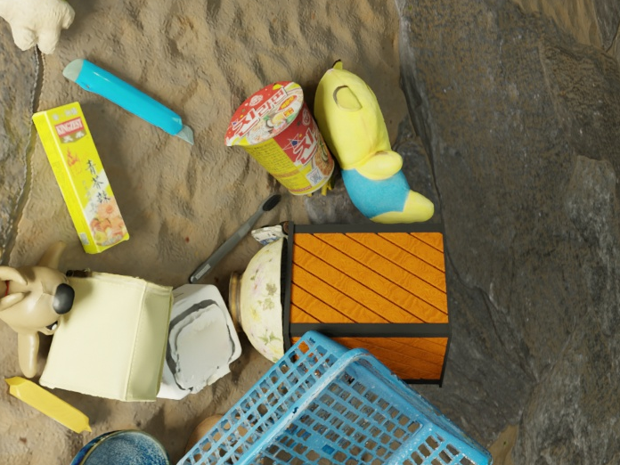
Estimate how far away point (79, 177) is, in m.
0.80
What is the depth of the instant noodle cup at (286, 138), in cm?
97.3
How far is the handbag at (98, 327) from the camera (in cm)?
78.5
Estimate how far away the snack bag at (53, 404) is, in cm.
78.5
